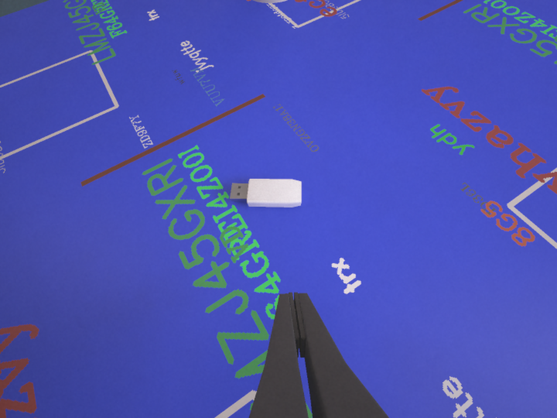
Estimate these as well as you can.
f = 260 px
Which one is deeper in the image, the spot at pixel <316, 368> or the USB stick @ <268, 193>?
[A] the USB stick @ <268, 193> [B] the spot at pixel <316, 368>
A
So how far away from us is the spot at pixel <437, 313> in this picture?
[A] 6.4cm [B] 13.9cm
B
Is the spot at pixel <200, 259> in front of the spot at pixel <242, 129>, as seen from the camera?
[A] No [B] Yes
B
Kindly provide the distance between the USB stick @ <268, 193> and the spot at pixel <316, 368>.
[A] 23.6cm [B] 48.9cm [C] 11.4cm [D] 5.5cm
C
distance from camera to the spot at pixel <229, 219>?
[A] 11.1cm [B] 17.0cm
B
